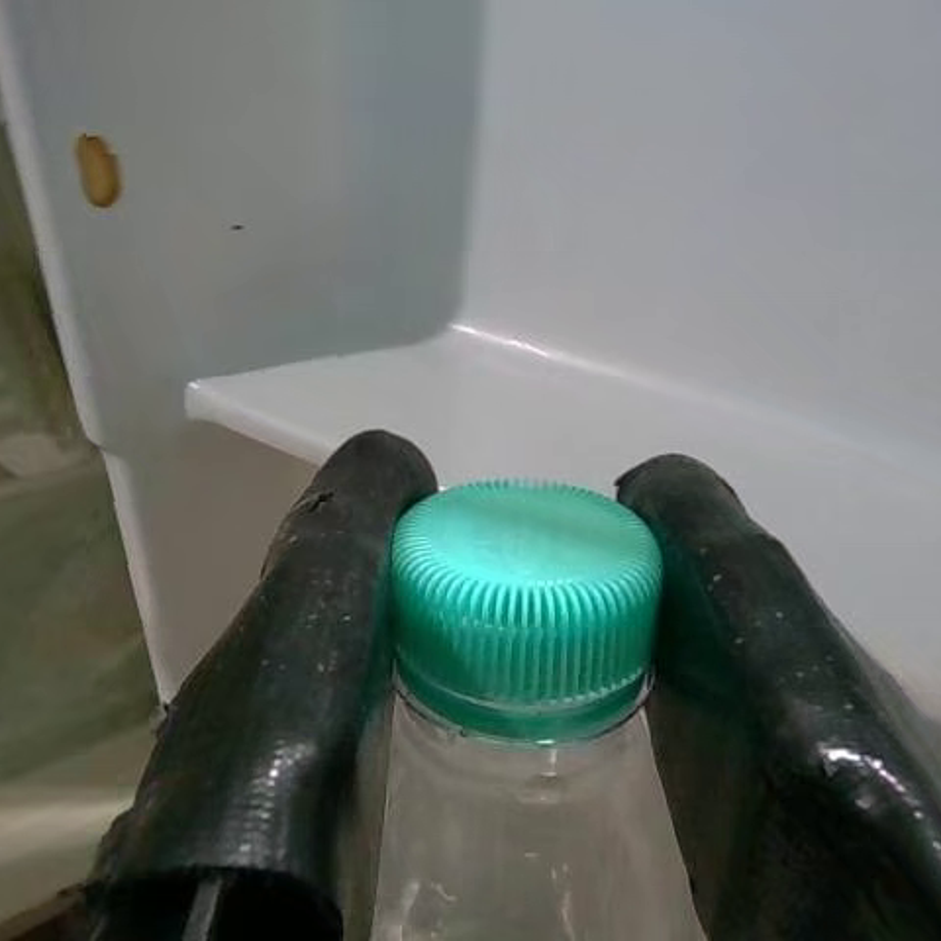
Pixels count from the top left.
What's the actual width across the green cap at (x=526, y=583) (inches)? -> Close to 1.0 inches.
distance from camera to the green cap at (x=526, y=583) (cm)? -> The green cap at (x=526, y=583) sits about 7.1 centimeters away.
